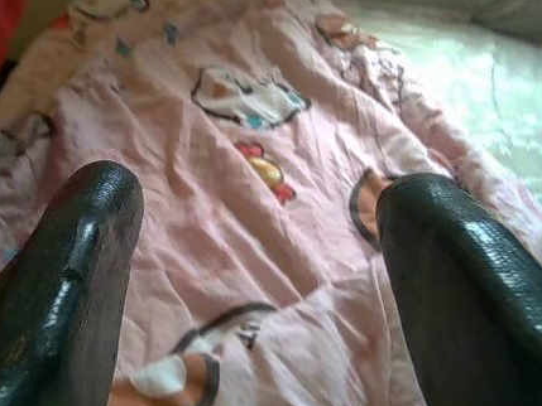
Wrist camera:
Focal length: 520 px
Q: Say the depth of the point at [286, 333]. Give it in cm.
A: Its depth is about 44.2 cm.
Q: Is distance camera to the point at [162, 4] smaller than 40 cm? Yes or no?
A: no
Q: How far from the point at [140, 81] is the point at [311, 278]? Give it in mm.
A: Looks like 432 mm.
